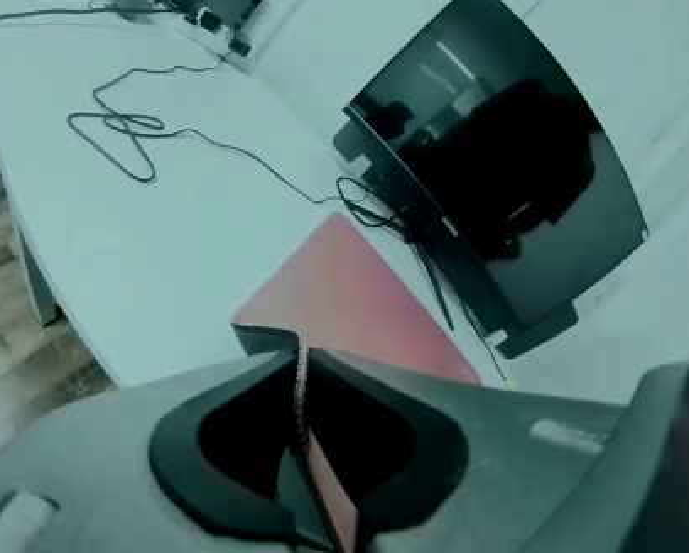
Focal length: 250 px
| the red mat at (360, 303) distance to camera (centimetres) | 31 |
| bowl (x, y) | No bowl visible. |
